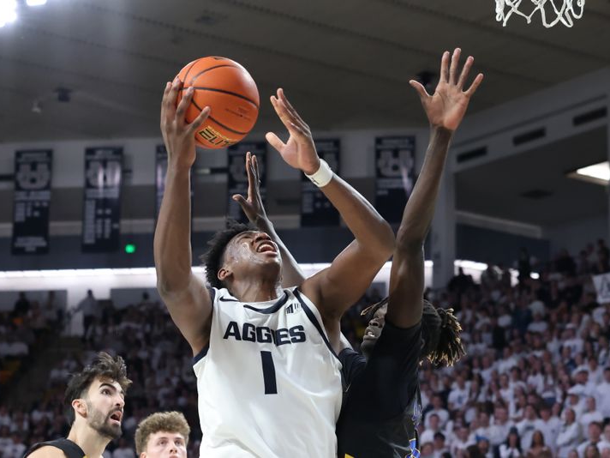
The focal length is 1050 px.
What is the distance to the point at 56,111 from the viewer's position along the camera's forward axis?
782 inches

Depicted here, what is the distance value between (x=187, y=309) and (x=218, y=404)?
34 cm

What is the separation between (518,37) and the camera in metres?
16.1

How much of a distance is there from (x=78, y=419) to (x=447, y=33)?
1194 centimetres

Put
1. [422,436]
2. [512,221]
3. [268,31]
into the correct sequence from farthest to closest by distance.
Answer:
[512,221] > [268,31] > [422,436]

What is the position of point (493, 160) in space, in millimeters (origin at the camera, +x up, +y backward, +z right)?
(1277, -19636, 3542)

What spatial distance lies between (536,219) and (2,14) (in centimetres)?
1401

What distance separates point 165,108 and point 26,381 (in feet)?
59.9

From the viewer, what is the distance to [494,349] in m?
16.0

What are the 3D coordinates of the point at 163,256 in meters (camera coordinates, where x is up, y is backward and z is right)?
(-0.09, -3.51, -0.48)

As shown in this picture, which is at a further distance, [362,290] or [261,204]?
[261,204]

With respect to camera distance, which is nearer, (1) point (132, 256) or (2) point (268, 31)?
(2) point (268, 31)

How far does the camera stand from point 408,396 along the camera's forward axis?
13.0ft

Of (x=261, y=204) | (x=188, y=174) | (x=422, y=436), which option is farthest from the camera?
(x=422, y=436)

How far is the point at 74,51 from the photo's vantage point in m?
17.3

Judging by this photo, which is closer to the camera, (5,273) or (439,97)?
(439,97)

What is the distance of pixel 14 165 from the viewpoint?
2135 centimetres

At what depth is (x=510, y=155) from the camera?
19310mm

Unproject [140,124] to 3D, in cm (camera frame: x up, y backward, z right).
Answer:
(204, -2043, -323)

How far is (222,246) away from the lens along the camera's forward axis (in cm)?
416

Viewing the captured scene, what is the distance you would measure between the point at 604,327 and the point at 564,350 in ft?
2.14

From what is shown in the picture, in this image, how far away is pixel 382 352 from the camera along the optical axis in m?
3.90

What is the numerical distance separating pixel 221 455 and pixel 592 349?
11.0 metres
